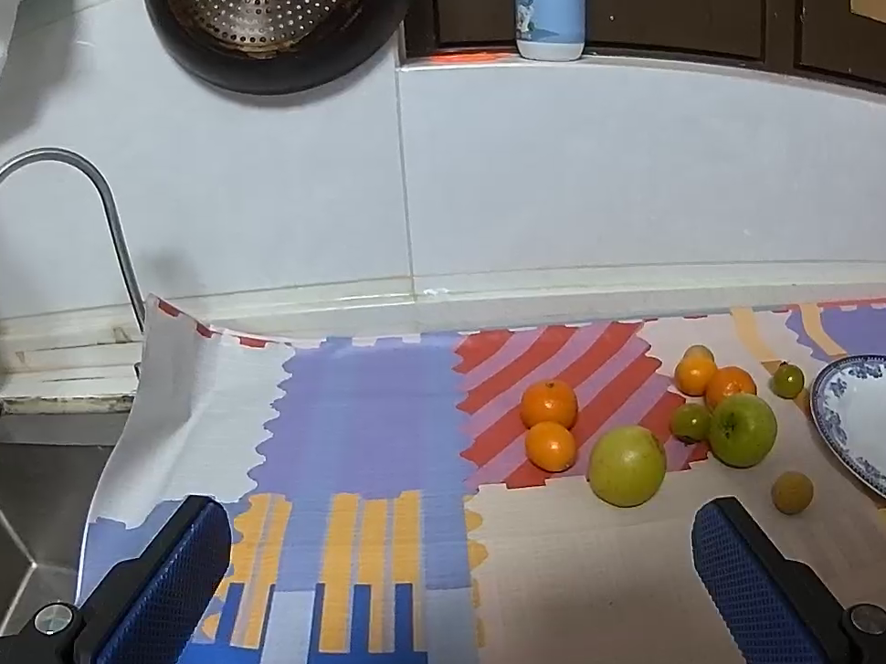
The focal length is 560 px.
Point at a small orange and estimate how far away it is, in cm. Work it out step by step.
Location: (551, 398)
Edge pixels: (521, 402), (577, 405)
Span in the image = √((577 − 521)² + (405 − 402)²) = 56 px
Actual span ≈ 4.0 cm
Depth = focal length × actual span ÷ span in the image = 560 × 4.0 ÷ 56 = 40.0 cm
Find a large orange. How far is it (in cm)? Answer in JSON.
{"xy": [733, 377], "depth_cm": 38.5}
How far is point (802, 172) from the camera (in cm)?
46.3
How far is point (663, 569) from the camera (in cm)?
28.6
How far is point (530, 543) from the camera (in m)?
0.31
